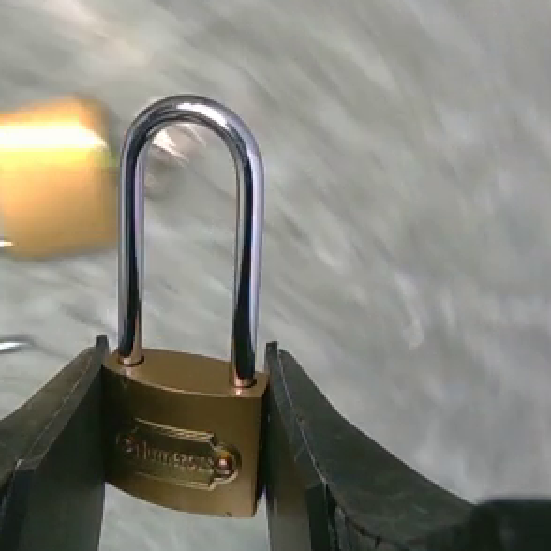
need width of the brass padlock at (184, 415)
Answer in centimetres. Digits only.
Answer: 2.5
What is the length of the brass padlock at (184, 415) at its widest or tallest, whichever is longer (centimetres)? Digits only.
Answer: 7.2
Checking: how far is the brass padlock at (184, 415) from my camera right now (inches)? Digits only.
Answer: 5.0
